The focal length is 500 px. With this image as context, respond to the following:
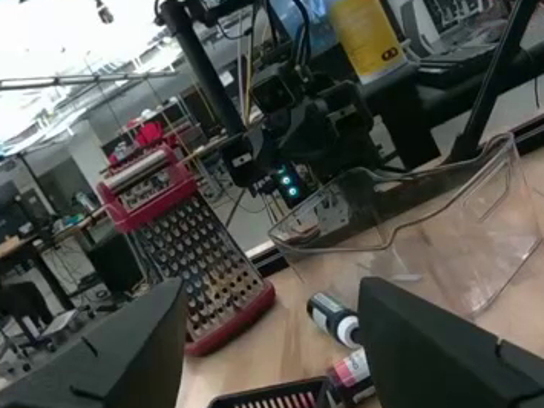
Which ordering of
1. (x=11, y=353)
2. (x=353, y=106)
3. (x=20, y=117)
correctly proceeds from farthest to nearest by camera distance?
(x=20, y=117) > (x=11, y=353) > (x=353, y=106)

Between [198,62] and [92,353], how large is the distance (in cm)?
111.1

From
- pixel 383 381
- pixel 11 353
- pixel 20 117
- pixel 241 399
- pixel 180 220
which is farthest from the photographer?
pixel 20 117

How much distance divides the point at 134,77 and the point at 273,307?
180.27 inches

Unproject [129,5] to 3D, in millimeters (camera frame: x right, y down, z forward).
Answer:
(-1351, -1876, 4589)

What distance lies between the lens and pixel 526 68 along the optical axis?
0.958 meters

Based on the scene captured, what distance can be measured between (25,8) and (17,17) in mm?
110

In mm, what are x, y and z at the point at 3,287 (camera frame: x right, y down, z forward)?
(-2018, 627, 3554)

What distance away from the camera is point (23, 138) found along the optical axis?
15.180ft

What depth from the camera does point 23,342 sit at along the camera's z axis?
3.588 meters

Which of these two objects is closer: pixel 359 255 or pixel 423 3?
pixel 359 255

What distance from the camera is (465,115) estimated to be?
1.121 meters

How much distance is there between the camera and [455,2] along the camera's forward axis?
12.876ft

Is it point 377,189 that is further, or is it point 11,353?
point 11,353

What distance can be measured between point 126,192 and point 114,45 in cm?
446.7

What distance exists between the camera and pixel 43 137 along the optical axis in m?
4.672

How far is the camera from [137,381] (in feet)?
0.219

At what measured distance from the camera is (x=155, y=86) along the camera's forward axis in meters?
4.882

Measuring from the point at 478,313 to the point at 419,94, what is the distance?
2.695 feet

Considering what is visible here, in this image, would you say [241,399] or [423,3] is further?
[423,3]

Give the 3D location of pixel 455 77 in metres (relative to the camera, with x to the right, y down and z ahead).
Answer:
(0.405, -0.281, 1.139)

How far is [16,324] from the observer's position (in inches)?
141.72

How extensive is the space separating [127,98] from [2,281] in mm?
2111
